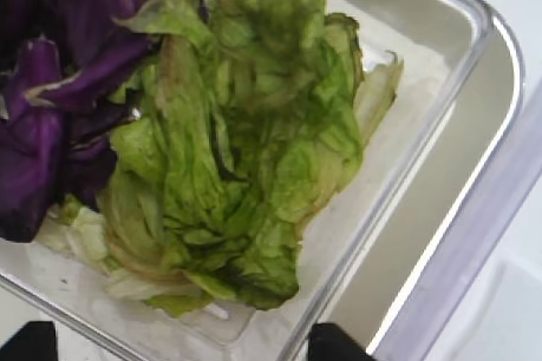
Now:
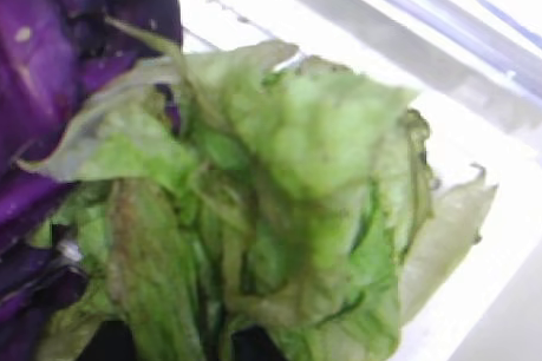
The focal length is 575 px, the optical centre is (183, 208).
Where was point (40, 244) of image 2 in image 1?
[118, 101]
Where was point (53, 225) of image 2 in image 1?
[127, 89]
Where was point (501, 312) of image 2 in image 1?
[422, 164]
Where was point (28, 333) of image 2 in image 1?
[106, 165]
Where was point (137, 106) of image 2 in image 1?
out of view
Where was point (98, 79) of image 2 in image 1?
out of view
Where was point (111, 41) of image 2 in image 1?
out of view
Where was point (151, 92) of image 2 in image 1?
out of view
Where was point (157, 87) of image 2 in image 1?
out of view
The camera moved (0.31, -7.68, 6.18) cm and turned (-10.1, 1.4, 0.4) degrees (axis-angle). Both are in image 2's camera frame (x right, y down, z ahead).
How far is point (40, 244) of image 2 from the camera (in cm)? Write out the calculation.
Same point in image 1: (118, 101)
Lens distortion: small
Corrected for the turn = (118, 101) rotated by (10.1, -1.4, -0.4) degrees = (99, -9)
Shift in y = -9 − 244 = -253 px
Pixels from centre = -9 − 208 = -217 px
Depth = (focal length × move down − pixels from centre × move ahead) / shift = (575 × (-7.68) − (-217) × 6.18) / (-253) = (-4416 − (-1341.06)) / (-253) = -3074.94 / (-253) = 12.2 cm
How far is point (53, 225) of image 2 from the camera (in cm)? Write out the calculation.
Same point in image 1: (127, 89)
Lens distortion: small
Corrected for the turn = (127, 89) rotated by (10.1, -1.4, -0.4) degrees = (108, -22)
Shift in y = -22 − 225 = -247 px
Pixels from centre = -22 − 208 = -230 px
Depth = (focal length × move down − pixels from centre × move ahead) / shift = (575 × (-7.68) − (-230) × 6.18) / (-247) = (-4416 − (-1421.4)) / (-247) = -2994.6 / (-247) = 12.1 cm
